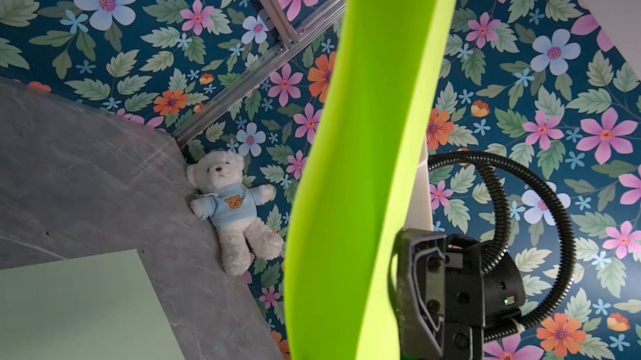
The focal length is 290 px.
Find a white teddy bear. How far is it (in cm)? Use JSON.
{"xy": [229, 202], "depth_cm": 72.5}
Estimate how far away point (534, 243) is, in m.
0.626
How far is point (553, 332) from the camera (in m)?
0.630
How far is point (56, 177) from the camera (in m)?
0.441
